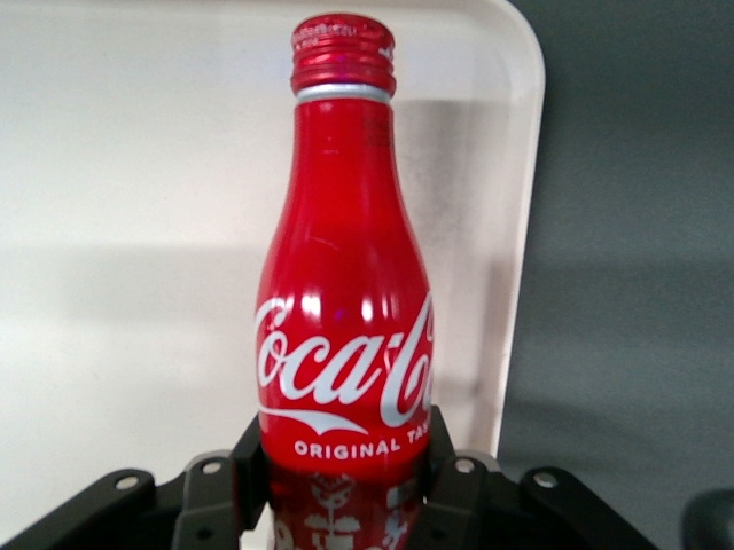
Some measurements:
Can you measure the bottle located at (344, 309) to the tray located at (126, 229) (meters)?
About 0.142 meters, straight-line.

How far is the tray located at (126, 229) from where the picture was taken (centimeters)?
About 19.4 centimeters from the camera.

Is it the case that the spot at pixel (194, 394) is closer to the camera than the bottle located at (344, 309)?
no

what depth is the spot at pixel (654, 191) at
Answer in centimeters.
Roughly 17.0 centimeters.

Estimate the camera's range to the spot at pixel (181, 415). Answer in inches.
Somewhere near 7.9 inches.

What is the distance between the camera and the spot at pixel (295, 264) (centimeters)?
Maybe 10.4 centimeters.

